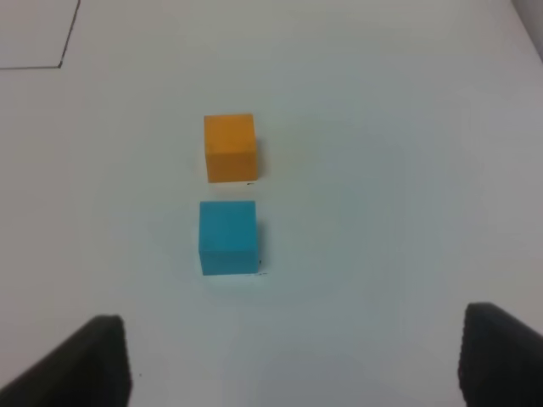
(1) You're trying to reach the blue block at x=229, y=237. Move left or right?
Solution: Left.
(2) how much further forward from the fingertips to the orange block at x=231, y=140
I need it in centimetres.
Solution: 30.1 cm.
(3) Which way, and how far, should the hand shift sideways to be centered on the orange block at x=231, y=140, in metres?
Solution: Left 0.035 m.
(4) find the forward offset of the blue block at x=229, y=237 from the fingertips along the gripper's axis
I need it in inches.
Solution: 8.8 in.
